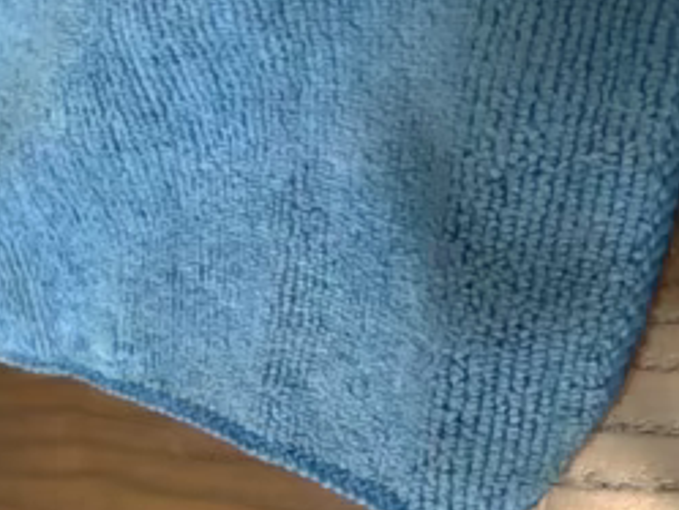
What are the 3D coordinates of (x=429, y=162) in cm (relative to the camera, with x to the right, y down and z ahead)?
(1.3, -1.4, 13.3)

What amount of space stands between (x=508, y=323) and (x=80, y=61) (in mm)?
96

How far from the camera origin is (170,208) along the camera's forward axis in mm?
168

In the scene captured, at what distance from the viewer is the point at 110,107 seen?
16.8 cm

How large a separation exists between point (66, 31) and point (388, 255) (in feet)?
0.27

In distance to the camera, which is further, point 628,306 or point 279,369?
point 279,369

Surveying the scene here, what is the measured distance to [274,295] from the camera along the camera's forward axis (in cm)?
15.6

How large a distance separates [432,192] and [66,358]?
99 mm

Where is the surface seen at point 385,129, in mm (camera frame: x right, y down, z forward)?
(7, -19, 138)

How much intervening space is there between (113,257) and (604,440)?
102 mm

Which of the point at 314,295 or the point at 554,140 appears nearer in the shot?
the point at 554,140

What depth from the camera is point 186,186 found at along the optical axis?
16.5cm

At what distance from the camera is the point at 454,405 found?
13.5 cm

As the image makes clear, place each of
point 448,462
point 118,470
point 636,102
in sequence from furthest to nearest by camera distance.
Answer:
point 118,470
point 448,462
point 636,102

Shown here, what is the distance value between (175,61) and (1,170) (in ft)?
0.17

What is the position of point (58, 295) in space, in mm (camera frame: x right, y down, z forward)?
(-60, 9, 190)

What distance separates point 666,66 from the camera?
11.4cm

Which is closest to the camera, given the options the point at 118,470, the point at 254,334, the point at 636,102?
the point at 636,102

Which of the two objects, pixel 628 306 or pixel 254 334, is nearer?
pixel 628 306

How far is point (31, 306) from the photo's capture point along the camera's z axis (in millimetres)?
195

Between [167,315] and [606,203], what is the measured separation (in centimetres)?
9.0

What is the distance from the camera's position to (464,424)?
13.5cm

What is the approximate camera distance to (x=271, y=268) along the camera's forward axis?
0.16m
